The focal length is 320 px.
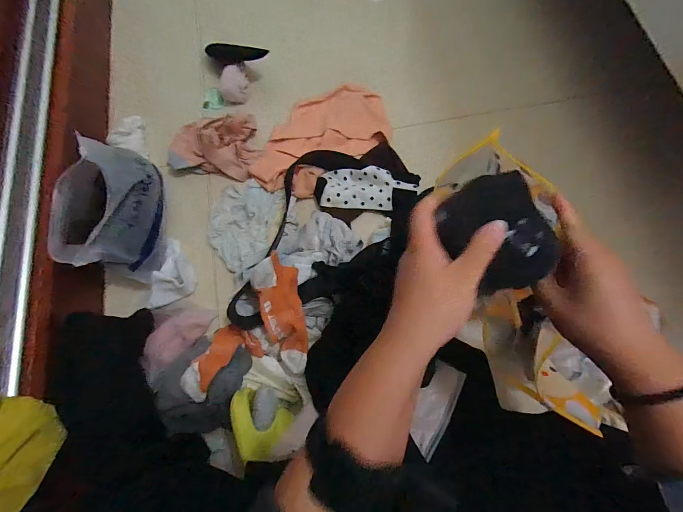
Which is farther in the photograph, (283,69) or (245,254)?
(283,69)

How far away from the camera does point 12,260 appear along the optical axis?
41.7 cm

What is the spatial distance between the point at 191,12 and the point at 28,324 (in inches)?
26.96

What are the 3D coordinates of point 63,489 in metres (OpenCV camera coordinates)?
(-0.332, 0.279, 0.374)

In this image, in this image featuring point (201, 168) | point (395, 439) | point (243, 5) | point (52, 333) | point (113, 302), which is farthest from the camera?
point (243, 5)

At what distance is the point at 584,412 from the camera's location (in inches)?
13.37

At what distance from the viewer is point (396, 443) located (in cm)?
21.2

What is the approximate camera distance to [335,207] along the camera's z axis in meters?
0.54

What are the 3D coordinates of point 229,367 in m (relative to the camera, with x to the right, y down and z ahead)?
(-0.155, 0.155, 0.436)

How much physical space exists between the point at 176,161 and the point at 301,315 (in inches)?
13.73

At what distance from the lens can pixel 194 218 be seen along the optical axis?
21.71 inches

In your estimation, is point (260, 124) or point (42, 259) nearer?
point (42, 259)

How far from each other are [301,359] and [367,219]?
24.8 centimetres

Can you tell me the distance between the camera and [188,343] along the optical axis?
0.47 m

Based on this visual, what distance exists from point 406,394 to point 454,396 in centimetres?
24.8

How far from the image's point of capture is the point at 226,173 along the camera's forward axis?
21.82 inches

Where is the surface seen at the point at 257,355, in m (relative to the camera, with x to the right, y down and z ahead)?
(-0.120, 0.142, 0.447)

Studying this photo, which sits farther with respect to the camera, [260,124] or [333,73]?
[333,73]

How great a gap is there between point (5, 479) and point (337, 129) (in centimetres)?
64.1

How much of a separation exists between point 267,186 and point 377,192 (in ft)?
0.62

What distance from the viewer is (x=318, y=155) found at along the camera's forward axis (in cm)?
61.9

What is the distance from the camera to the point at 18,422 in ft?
1.15

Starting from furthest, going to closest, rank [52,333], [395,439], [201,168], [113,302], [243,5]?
[243,5] → [201,168] → [113,302] → [52,333] → [395,439]
